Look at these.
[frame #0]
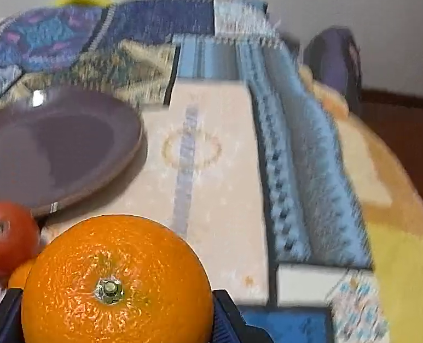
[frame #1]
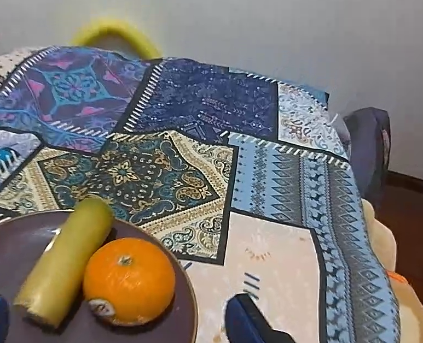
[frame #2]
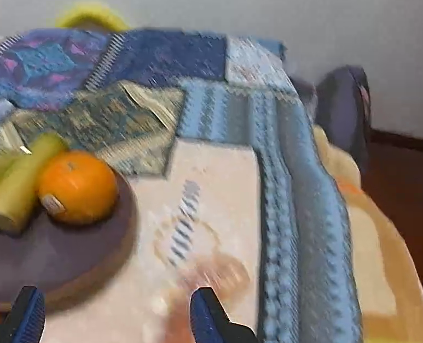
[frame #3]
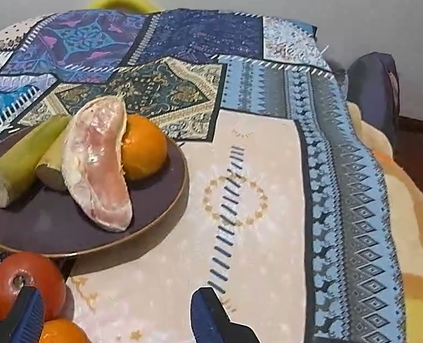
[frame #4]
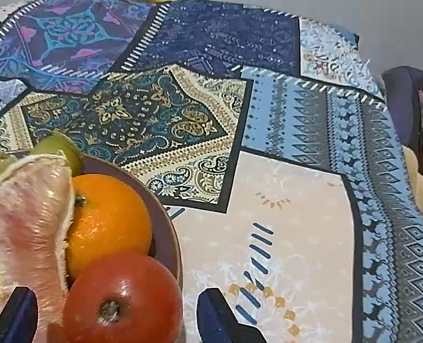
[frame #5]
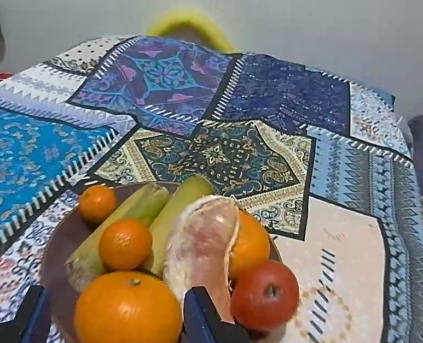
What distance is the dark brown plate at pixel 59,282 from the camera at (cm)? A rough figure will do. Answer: 23 cm.
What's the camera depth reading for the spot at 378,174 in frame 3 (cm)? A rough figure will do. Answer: 31 cm.
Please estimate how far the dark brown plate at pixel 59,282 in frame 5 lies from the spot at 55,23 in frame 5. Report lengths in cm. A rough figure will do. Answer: 141 cm.
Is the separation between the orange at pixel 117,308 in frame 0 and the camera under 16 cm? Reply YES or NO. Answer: YES.
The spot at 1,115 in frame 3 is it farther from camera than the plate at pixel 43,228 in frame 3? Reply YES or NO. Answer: YES.
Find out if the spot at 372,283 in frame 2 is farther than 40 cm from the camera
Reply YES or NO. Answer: NO.
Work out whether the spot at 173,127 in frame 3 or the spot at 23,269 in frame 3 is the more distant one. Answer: The spot at 173,127 in frame 3.
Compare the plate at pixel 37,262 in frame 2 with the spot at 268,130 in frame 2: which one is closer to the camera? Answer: The plate at pixel 37,262 in frame 2.
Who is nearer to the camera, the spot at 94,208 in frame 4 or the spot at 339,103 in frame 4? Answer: The spot at 94,208 in frame 4.
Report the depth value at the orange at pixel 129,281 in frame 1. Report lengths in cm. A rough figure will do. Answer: 20 cm.
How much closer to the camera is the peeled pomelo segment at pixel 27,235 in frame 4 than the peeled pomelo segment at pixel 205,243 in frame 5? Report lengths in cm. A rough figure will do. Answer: 10 cm.
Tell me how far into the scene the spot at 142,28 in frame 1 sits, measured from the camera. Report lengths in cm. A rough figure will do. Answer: 119 cm.
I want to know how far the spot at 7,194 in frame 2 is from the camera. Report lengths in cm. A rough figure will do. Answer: 23 cm.
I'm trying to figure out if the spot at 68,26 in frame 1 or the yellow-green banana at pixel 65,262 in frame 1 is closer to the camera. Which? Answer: The yellow-green banana at pixel 65,262 in frame 1.
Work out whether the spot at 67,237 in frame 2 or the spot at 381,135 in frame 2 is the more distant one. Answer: The spot at 381,135 in frame 2.
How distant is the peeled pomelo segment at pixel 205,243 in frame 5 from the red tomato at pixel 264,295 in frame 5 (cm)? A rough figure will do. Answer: 6 cm.
